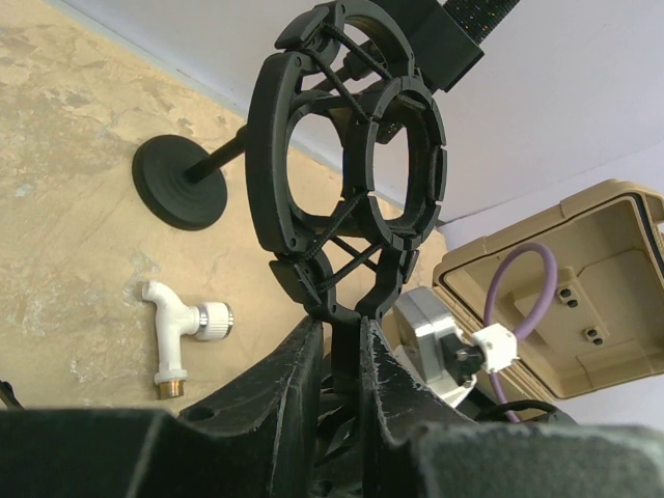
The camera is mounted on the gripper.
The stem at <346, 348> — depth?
~0.136 metres
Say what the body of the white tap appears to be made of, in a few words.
White plastic
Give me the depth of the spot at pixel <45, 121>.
~0.417 metres
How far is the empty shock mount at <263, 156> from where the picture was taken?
~0.109 metres
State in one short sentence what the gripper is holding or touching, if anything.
The gripper is holding a black ring-shaped mount with elastic cords by its lower end.
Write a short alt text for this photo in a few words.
Gripper with black ring mount above a mottled beige surface
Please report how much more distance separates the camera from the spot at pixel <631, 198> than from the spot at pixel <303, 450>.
~0.312 metres
